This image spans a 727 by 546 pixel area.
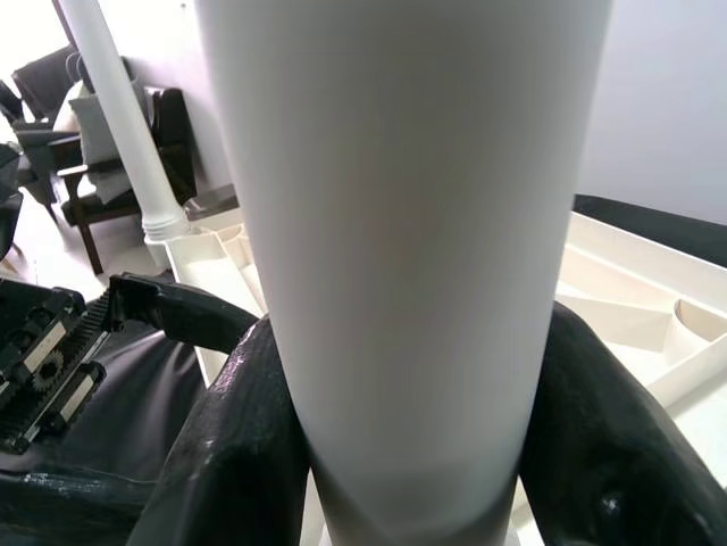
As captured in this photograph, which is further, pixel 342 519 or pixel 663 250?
pixel 663 250

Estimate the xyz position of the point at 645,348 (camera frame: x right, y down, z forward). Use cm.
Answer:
(16.2, 4.7, 26.2)

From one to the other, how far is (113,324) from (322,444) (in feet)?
0.519

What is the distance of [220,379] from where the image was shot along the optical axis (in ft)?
0.214

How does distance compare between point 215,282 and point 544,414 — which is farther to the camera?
point 215,282

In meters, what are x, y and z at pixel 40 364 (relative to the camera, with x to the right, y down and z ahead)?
(-0.099, 0.030, 0.140)

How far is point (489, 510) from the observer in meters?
0.064

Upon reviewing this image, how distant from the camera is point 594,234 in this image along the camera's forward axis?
33.7 centimetres

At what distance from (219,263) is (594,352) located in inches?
15.46

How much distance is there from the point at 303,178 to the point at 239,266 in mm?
383

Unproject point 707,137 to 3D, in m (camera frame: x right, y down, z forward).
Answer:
(0.337, -0.128, 0.448)

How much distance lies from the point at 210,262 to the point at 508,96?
0.406m

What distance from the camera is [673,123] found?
471 mm

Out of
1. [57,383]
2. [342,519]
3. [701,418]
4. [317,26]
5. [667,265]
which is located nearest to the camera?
[317,26]

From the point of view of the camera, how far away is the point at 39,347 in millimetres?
140

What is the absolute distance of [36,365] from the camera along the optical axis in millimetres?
138

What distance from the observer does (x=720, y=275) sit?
274 millimetres

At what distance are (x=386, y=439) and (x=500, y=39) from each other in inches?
1.80

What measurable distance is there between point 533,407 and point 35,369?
0.473 feet

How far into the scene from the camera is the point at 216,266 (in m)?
0.413

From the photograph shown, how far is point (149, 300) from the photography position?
19.2 centimetres

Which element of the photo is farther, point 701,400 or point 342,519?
point 701,400

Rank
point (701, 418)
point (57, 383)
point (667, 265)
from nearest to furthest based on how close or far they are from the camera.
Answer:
point (57, 383) → point (701, 418) → point (667, 265)
